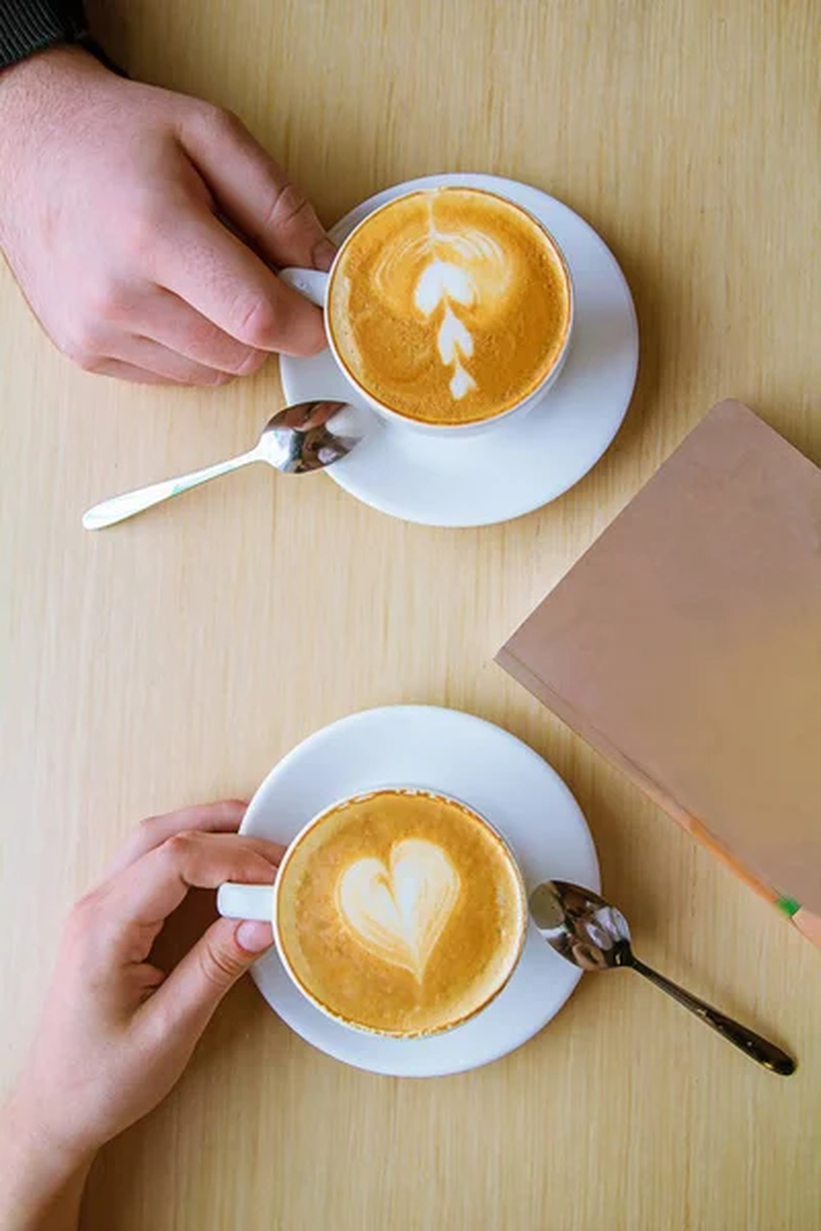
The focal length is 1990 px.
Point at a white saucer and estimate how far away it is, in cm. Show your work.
Pixel: (481, 788)
Edge pixels: (411, 706), (460, 1071)
Size in the image = sqrt((460 - 411)^2 + (1071 - 706)^2) = 368 px
Real size ≈ 14.9 cm
Distance from the camera = focal length * real size / size in the image = 1990 * 14.9 / 368 = 80.6 cm
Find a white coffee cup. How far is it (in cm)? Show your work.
Pixel: (267, 901)
Edge pixels: (218, 909), (522, 885)
Size in the image = sqrt((522 - 218)^2 + (909 - 885)^2) = 305 px
Real size ≈ 11.9 cm
Distance from the camera = focal length * real size / size in the image = 1990 * 11.9 / 305 = 77.6 cm
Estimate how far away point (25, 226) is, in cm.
83.2
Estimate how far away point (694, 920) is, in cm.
81.0
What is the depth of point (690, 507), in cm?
80.8
